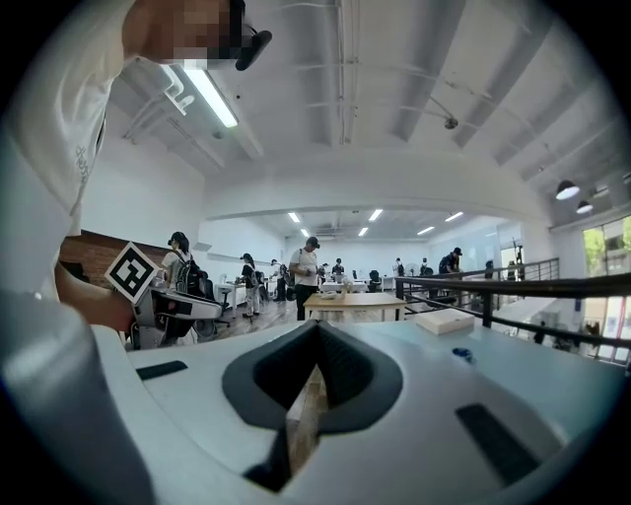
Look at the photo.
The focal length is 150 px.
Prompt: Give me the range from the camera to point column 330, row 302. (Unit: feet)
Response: 5.5

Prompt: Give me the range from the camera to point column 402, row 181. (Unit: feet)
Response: 7.3

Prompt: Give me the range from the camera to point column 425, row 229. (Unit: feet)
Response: 15.9

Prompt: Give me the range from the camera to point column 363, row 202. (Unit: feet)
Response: 7.2

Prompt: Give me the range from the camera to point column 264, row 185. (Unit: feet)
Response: 7.8

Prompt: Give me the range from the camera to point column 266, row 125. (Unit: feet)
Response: 6.3

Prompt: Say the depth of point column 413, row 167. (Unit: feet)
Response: 7.3

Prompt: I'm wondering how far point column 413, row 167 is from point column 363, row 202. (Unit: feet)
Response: 4.3

